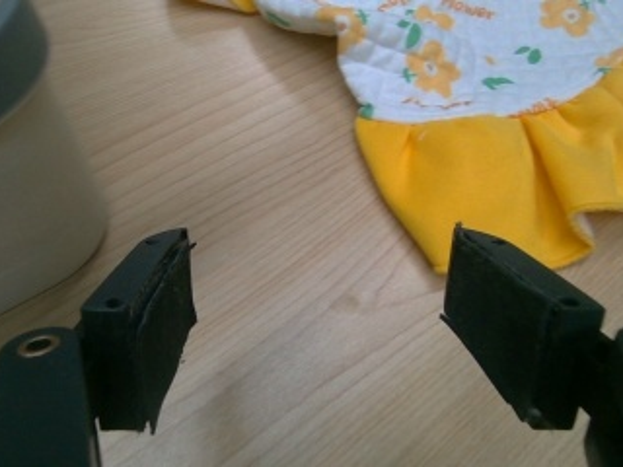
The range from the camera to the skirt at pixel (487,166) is 18 cm.
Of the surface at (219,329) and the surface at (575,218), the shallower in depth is the surface at (219,329).
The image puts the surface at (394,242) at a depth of 17 cm.
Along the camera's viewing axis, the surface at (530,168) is 19 cm out.
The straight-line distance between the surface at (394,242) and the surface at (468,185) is 4 cm.
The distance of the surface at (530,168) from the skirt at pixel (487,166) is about 2 cm.
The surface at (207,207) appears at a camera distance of 17 cm.
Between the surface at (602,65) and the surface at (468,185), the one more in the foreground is the surface at (468,185).
